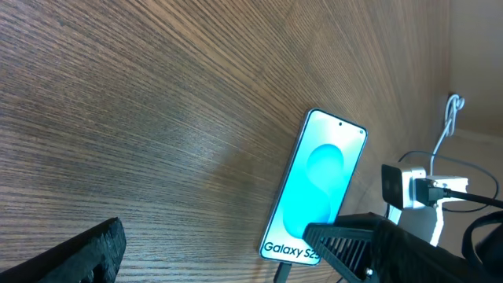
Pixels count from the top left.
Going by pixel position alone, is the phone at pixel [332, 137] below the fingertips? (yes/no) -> No
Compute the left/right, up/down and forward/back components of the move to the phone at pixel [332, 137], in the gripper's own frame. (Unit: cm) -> right by 7.9, down by 3.2, forward by 15.2
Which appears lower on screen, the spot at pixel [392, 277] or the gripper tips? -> The spot at pixel [392, 277]
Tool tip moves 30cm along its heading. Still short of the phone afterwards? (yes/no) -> No
